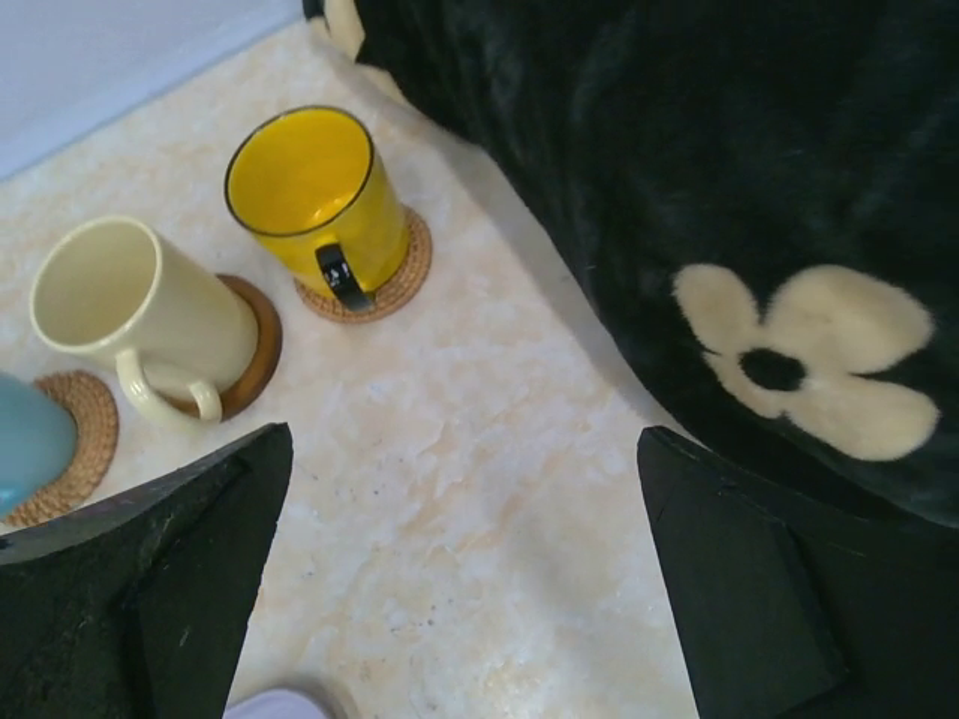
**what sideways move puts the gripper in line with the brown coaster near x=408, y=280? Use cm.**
Left by 4.2 centimeters

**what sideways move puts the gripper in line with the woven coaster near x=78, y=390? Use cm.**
Left by 27.4 centimeters

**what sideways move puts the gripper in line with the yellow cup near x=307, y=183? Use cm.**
Left by 10.6 centimeters

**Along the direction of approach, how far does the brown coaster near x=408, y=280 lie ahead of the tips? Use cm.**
21.0 centimeters

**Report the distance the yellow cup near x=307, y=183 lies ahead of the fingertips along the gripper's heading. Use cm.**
25.2 centimeters

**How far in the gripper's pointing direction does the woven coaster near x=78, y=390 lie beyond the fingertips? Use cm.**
16.6 centimeters

